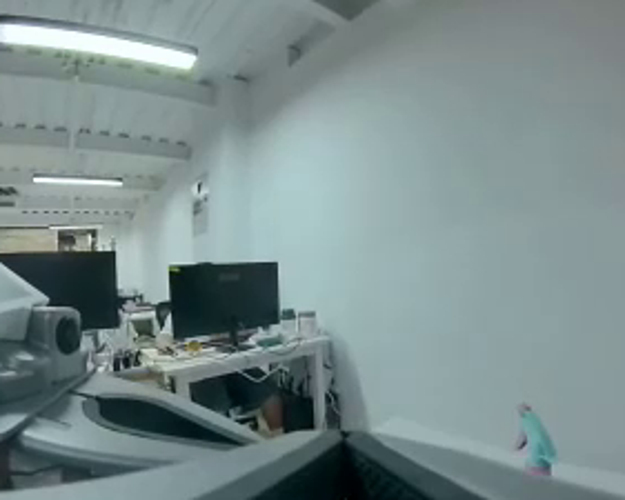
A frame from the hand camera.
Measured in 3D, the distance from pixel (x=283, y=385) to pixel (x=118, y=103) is 314.1 cm.
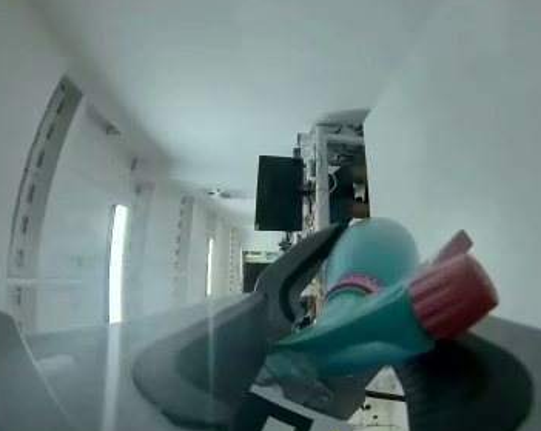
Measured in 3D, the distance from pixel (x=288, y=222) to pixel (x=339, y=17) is 137.1 cm.
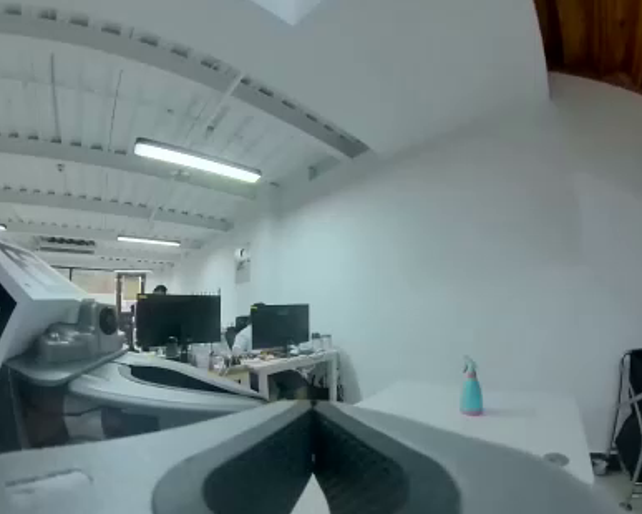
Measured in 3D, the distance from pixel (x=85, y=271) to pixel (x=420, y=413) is 576.4 cm.
